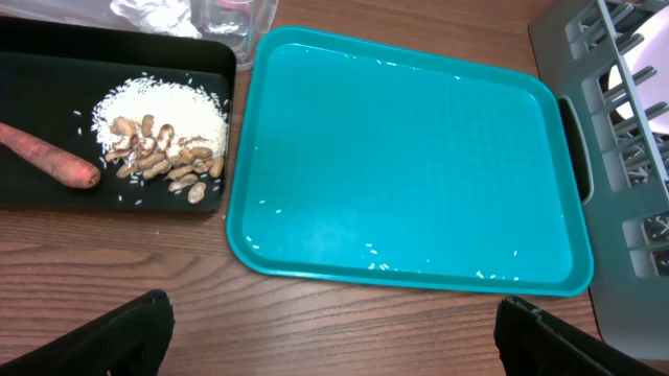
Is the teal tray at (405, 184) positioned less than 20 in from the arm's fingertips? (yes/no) Yes.
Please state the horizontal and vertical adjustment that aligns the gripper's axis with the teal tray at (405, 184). Right by 3.1 in, down by 3.8 in.
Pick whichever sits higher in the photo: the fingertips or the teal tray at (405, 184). The teal tray at (405, 184).
